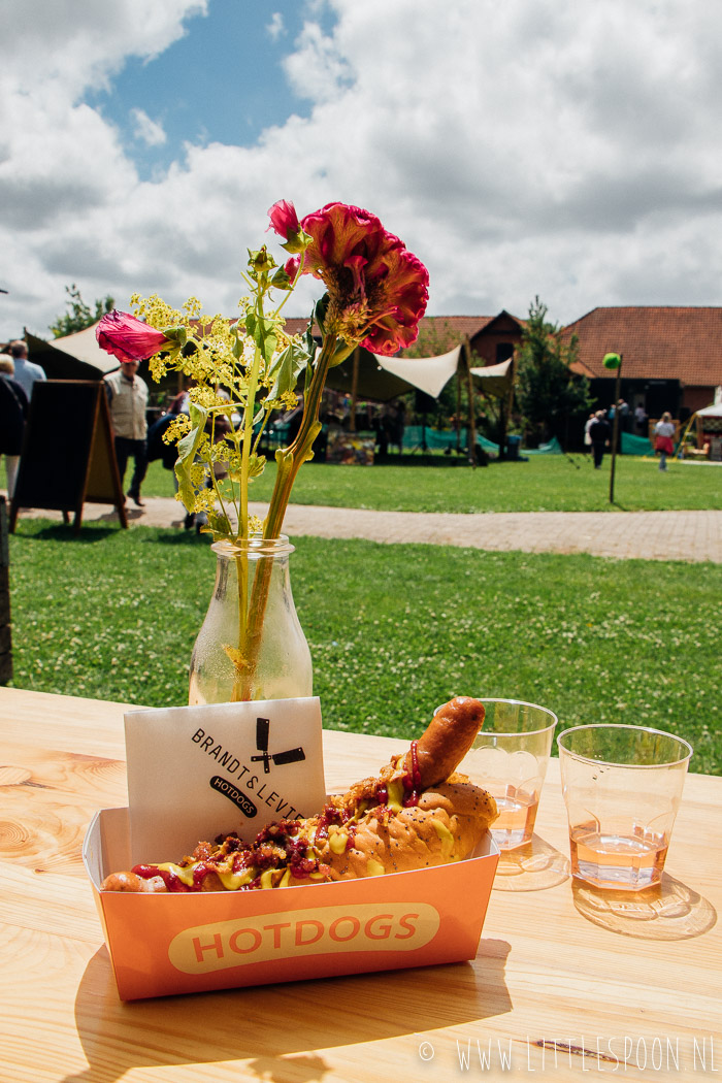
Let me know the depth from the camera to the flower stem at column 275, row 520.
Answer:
about 21.1 inches
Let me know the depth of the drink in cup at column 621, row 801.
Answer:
about 22.1 inches
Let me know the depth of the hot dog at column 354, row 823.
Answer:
about 19.7 inches
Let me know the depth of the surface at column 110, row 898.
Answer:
about 17.2 inches
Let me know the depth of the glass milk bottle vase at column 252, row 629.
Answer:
about 21.4 inches
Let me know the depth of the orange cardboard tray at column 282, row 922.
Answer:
about 18.1 inches
